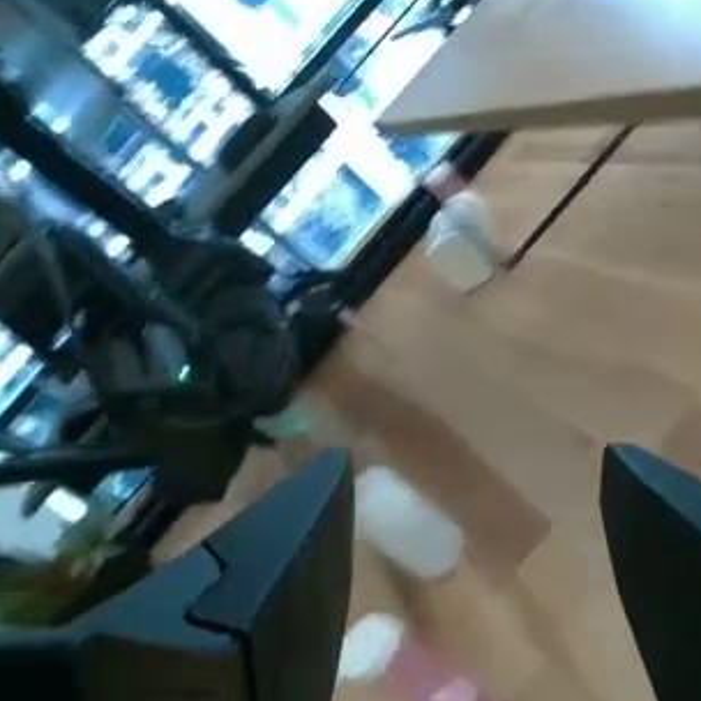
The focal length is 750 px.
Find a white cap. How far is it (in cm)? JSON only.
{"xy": [374, 635], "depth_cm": 29.0}
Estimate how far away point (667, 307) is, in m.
0.397
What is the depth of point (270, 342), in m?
0.581
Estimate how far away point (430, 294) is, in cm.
65.5
